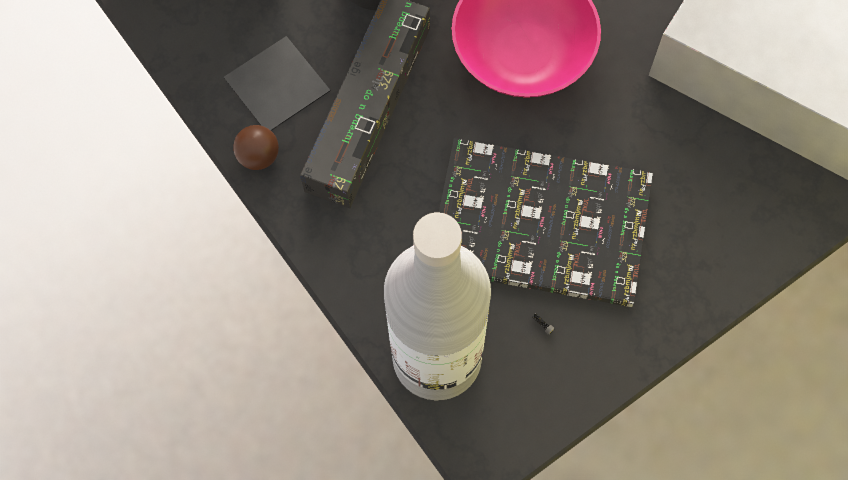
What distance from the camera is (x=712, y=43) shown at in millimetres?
1052

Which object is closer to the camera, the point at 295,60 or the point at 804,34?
the point at 804,34

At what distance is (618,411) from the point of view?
1033 mm

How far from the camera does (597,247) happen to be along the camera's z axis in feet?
3.479

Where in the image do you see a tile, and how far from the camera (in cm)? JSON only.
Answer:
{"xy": [277, 84], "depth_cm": 112.8}

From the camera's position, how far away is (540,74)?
3.695 ft

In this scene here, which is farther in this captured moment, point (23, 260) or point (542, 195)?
point (23, 260)

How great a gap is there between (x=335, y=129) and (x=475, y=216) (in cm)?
14.4

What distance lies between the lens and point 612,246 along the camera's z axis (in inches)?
41.76

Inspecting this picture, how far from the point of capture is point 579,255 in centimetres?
105.8

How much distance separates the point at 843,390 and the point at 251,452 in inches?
31.33

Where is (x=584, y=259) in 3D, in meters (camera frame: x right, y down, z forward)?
(0.139, 0.017, 1.057)

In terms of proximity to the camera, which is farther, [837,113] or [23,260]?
[23,260]

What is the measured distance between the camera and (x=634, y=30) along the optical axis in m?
1.145

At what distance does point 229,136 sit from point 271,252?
61.7cm

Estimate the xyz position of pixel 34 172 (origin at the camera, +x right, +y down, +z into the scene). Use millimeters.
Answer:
(-561, -97, 1763)

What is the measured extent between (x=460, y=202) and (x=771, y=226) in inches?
10.81

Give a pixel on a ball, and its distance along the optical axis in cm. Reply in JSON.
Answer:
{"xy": [256, 147], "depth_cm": 106.7}

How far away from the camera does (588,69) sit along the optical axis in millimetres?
1132
